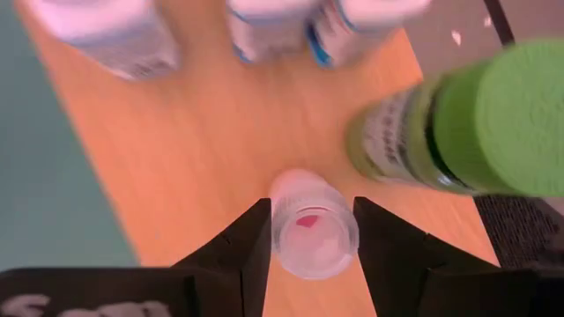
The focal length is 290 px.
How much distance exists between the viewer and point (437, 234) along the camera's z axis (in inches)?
7.03

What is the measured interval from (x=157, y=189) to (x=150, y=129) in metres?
0.034

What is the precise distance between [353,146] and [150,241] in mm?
125

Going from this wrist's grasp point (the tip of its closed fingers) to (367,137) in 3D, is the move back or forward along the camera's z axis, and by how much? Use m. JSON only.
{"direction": "forward", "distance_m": 0.030}

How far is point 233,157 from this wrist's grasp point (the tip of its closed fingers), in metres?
0.068

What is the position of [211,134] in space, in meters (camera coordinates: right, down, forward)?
(-0.041, -0.014, 0.160)

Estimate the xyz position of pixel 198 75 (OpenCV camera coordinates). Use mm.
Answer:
(-47, -47, 159)

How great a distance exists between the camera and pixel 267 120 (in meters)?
0.164

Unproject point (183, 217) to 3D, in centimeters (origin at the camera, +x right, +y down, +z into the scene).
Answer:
(-5.6, 3.3, 15.9)

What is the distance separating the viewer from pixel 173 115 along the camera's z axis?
158 mm

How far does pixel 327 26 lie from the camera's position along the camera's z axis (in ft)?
0.426

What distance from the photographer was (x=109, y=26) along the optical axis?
9.3 centimetres

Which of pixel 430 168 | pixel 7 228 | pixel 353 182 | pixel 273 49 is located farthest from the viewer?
pixel 7 228

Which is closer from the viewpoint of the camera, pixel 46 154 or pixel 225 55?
pixel 225 55

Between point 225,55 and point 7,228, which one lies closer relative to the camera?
point 225,55

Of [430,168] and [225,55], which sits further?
[225,55]

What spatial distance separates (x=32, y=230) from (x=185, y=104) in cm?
20.8

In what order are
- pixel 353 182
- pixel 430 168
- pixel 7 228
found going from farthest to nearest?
pixel 7 228 → pixel 353 182 → pixel 430 168

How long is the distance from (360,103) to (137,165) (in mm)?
132

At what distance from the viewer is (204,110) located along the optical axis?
0.160m

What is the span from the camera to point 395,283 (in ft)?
0.233

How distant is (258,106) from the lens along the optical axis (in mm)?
163

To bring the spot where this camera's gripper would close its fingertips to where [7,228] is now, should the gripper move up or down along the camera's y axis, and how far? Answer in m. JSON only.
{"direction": "down", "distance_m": 0.041}

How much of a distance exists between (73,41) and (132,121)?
0.214 feet

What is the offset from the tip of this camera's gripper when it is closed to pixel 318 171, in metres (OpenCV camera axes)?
(0.010, -0.011, 0.059)

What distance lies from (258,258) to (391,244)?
35 millimetres

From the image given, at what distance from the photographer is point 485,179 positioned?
0.082 meters
